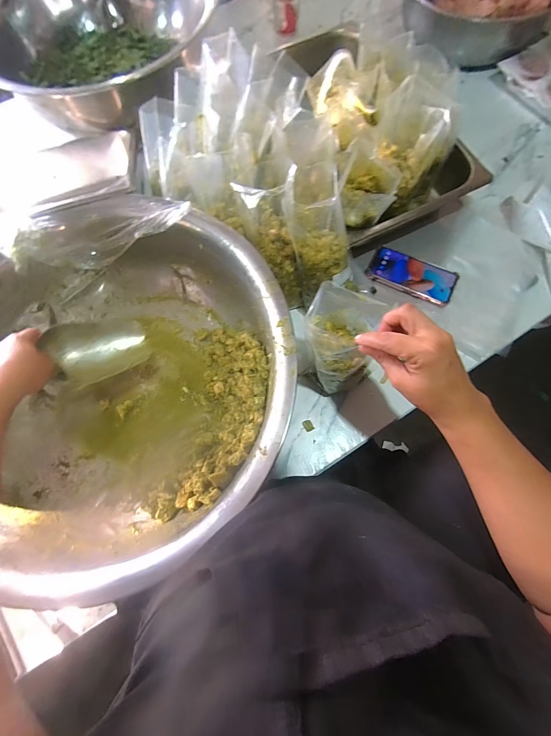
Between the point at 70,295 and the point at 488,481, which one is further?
the point at 70,295

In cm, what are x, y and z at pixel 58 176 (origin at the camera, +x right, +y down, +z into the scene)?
(-51.4, -45.2, 73.7)

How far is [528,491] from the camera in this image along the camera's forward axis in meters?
0.280

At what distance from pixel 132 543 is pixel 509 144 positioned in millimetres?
1088

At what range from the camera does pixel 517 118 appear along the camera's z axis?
74.0cm

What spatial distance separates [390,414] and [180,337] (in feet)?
1.378

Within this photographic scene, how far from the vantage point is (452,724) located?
0.476 ft

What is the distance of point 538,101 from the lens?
716 mm

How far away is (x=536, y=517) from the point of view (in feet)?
0.891

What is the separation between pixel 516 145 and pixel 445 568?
36.54 inches

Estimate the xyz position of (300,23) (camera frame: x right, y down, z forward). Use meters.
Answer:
(0.069, -0.959, 0.870)

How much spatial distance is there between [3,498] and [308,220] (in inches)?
23.79

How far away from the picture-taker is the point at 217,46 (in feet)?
1.780

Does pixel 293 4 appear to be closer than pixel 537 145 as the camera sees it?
No

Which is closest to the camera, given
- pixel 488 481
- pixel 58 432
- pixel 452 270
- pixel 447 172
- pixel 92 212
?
pixel 488 481

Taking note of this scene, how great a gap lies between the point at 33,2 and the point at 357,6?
2.741ft

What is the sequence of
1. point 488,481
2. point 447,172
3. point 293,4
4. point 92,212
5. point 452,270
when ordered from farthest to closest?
point 293,4 → point 447,172 → point 452,270 → point 92,212 → point 488,481

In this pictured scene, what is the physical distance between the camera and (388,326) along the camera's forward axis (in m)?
0.329

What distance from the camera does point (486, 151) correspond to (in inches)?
28.81

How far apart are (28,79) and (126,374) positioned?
84.2 cm

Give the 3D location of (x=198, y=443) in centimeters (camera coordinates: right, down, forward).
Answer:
(-12.4, 12.1, 50.2)

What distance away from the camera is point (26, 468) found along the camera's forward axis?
507mm
